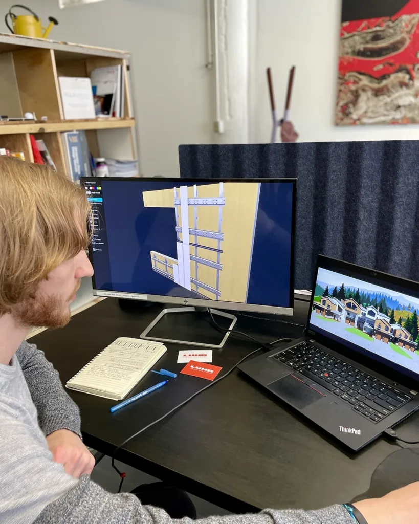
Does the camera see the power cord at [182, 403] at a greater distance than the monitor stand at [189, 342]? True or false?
false
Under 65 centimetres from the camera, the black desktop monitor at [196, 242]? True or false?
false
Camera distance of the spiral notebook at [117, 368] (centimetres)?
126.5
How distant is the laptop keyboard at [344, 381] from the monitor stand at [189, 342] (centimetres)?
38.2
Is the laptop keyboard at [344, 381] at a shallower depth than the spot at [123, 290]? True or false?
true
